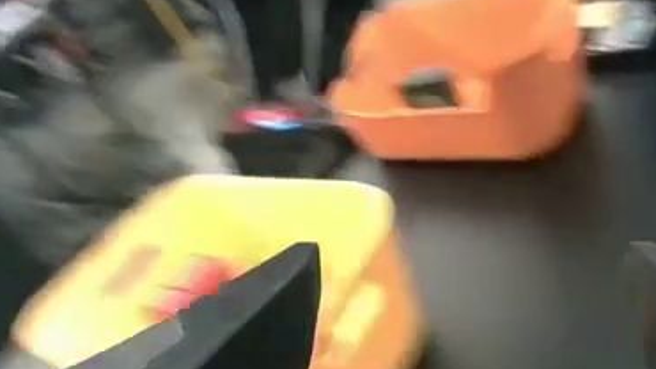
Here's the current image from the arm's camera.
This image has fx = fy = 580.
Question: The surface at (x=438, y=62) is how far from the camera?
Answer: 0.697 m.

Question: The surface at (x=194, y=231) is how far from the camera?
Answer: 0.568 m.

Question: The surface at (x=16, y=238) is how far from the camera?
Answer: 2.443 m.

